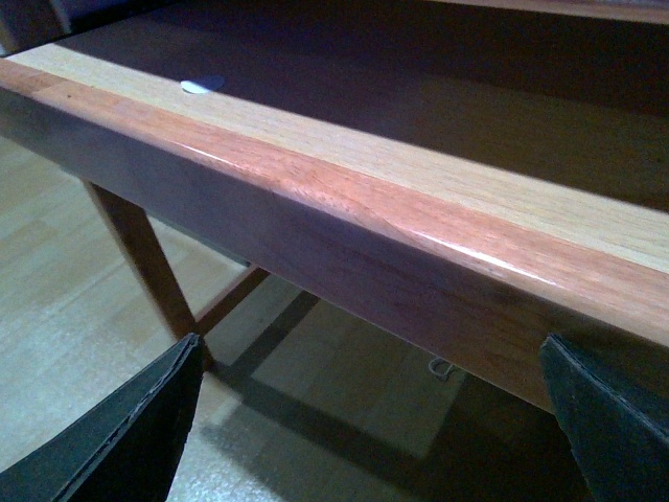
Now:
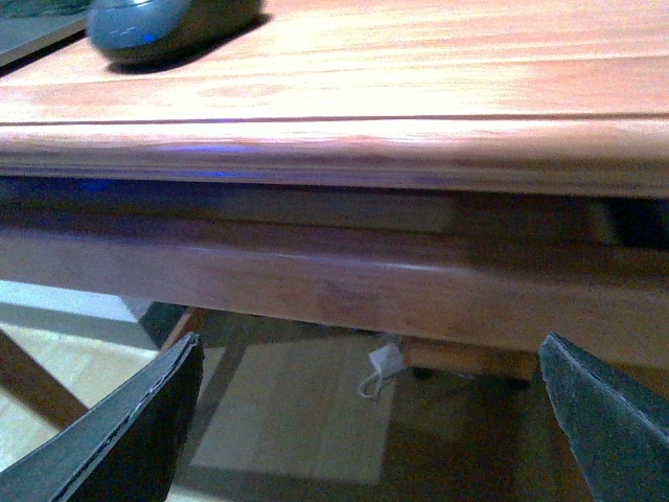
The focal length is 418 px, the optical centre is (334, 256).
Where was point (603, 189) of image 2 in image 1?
out of view
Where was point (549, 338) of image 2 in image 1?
on the gripper
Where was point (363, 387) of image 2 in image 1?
[433, 363]
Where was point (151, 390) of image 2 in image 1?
on the gripper
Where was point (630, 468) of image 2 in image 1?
on the gripper
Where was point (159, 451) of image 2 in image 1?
on the gripper
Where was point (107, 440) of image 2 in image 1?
on the gripper
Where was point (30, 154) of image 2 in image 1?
out of view
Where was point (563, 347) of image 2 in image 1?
on the gripper
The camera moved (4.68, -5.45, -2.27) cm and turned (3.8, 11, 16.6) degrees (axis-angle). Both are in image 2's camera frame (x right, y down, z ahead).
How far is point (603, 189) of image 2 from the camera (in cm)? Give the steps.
Match in image 1: out of view, so can't triangulate
Estimated depth ≈ 13.0 cm
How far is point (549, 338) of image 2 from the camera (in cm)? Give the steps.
Match in image 1: it moves with the camera, so can't triangulate
Estimated depth ≈ 10.2 cm
